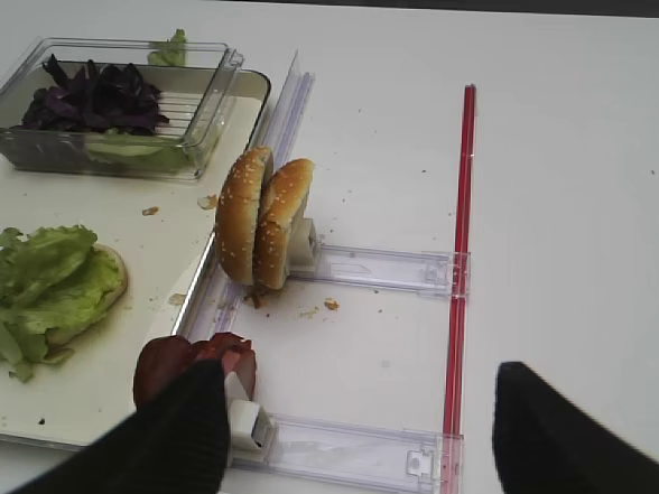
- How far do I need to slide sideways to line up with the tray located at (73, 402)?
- 0.185 metres left
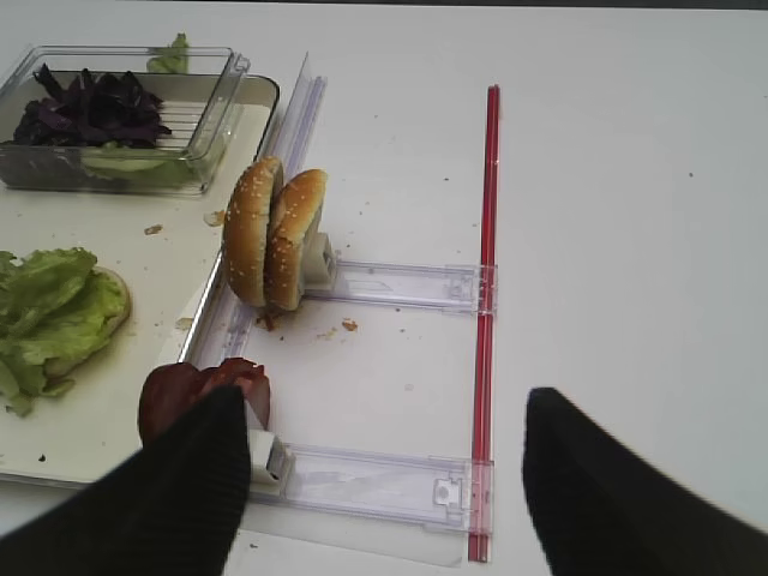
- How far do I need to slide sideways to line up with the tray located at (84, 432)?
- 0.182 metres left
